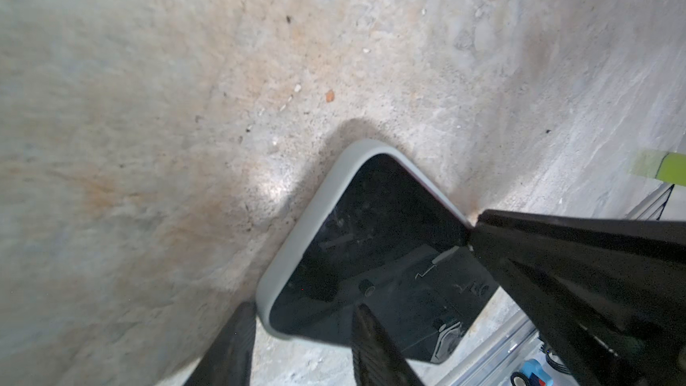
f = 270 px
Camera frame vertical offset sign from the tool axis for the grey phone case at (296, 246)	up
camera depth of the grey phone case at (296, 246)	9 centimetres
